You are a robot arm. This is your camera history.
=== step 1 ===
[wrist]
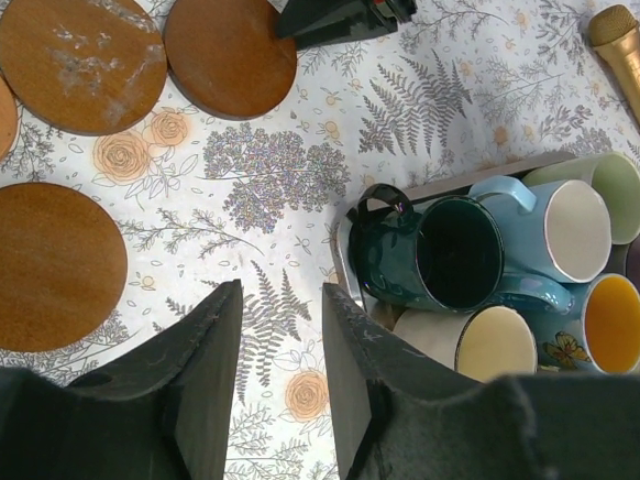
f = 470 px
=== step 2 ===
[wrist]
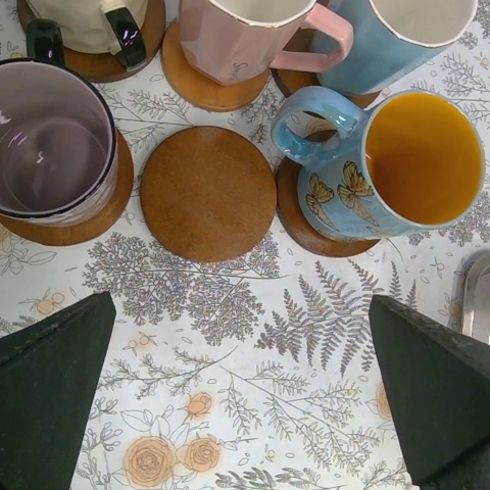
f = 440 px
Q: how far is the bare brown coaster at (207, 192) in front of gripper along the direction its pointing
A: 17.6 cm
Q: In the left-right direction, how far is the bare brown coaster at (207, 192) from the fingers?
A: Left: 2.8 cm
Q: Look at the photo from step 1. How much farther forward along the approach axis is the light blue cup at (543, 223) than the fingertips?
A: 15.5 cm
